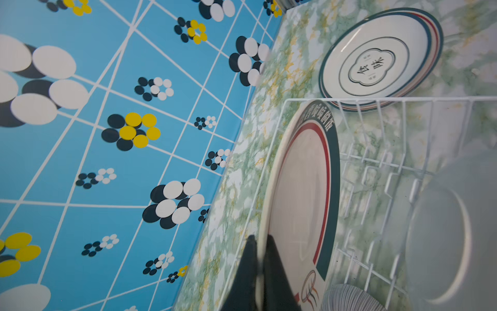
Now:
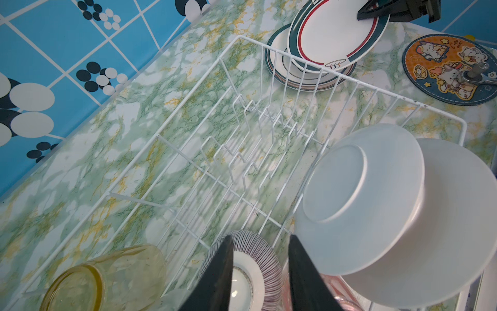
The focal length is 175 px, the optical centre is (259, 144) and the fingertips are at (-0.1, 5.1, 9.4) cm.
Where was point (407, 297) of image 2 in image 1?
out of view
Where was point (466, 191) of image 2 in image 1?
out of view
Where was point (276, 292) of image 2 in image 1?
out of view
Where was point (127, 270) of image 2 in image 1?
out of view
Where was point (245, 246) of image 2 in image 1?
[348, 306]
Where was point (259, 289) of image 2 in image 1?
out of view
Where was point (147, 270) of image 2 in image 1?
out of view
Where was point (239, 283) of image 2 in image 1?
out of view
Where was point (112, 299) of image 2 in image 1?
out of view
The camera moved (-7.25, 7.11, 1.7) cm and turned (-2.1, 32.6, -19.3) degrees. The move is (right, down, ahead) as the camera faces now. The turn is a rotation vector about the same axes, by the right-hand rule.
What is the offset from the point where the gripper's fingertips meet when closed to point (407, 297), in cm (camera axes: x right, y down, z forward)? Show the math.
Same point in image 1: out of view, so can't triangulate
Estimated depth ≈ 13.6 cm
Right of the camera ≈ 11.5 cm
Down from the camera ≈ 11.2 cm
From the fingertips = (right, down, depth) - fingertips = (11.5, 11.2, 13.6) - (-0.1, 5.1, 9.4) = (11.6, 6.1, 4.2) cm
Between the fingers? no
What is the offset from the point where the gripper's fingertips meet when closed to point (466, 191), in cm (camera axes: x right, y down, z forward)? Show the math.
Same point in image 1: out of view, so can't triangulate
Estimated depth ≈ 13.4 cm
Right of the camera = (x - centre x) * depth / focal length = (466 - 259) * 13.4 / 175 = 15.9 cm
Down from the camera = (y - centre y) * depth / focal length = (191 - 144) * 13.4 / 175 = 3.6 cm
From the fingertips = (right, down, depth) - fingertips = (15.9, 3.6, 13.4) - (-0.1, 5.1, 9.4) = (16.0, -1.5, 4.0) cm
Between the fingers? no
